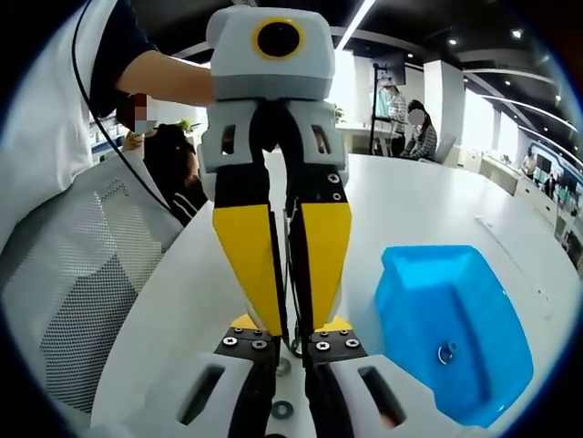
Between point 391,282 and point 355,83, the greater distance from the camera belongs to point 355,83.
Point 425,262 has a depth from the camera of 0.14 metres.
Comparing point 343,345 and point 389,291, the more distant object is point 389,291.
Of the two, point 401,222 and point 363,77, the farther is point 363,77.
